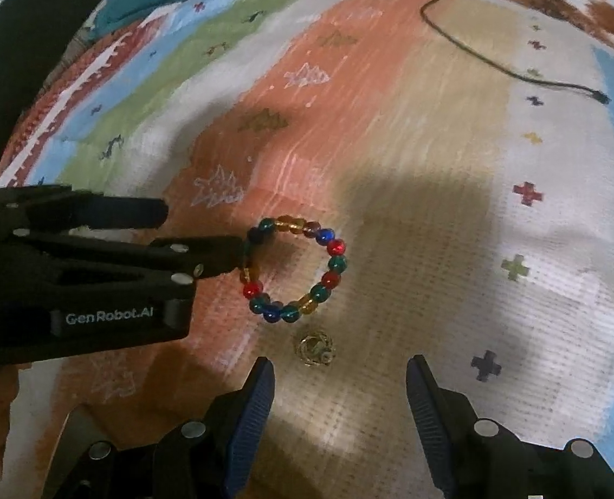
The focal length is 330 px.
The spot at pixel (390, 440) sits 13.4 centimetres from the camera.
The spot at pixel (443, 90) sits 22.8 centimetres from the camera.
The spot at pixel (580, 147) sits 18.4 centimetres from the camera.
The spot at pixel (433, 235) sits 17.5 centimetres from the camera.
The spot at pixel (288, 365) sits 16.1 centimetres from the camera.
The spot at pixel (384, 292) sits 16.8 centimetres from the camera.
